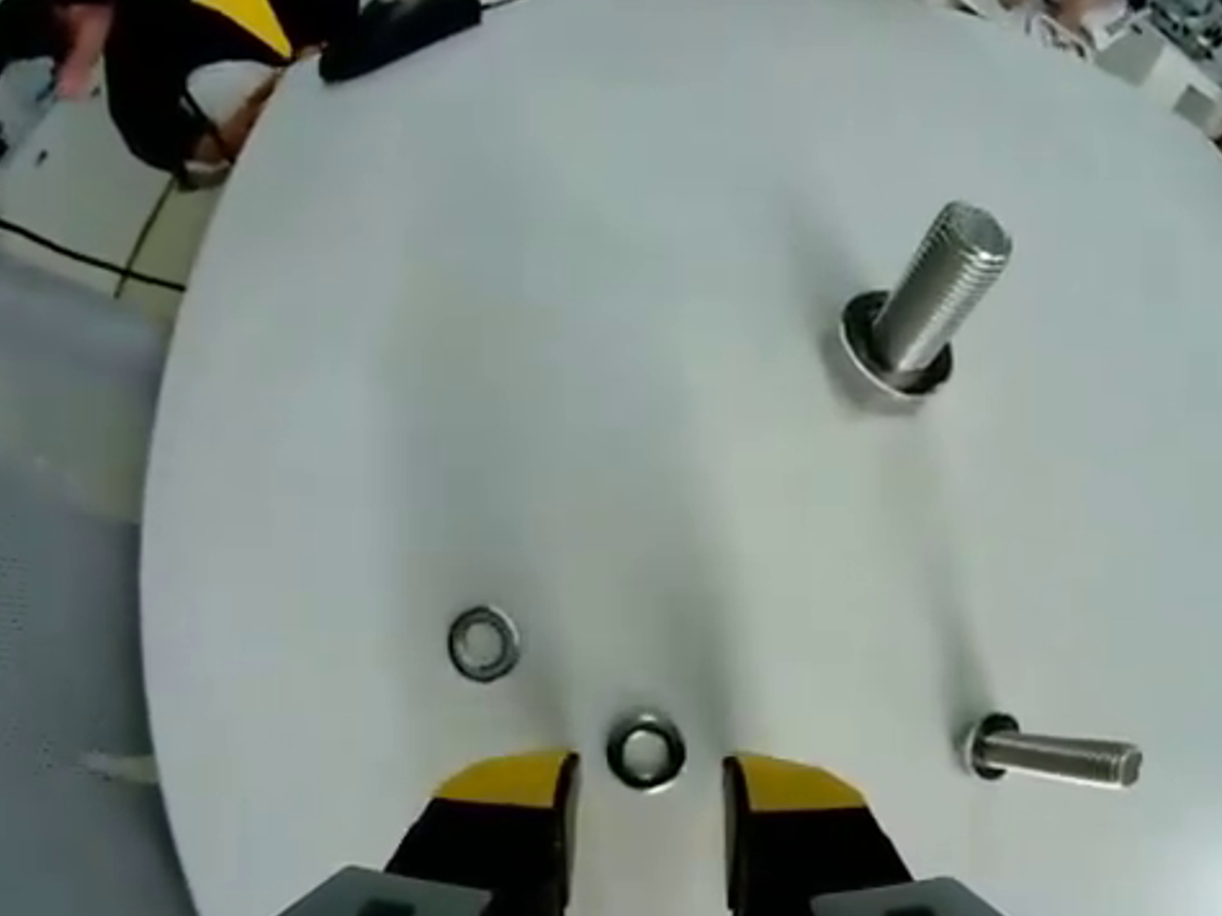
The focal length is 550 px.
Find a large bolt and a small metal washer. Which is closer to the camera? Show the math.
Large bolt: pixel (994, 752), depth ≈ 10.7 cm
Small metal washer: pixel (484, 626), depth ≈ 13.3 cm
Compare the depths: 10.7 < 13.3
Closer to the camera: large bolt
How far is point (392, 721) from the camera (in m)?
0.127
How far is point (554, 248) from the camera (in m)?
0.165
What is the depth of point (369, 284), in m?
0.166
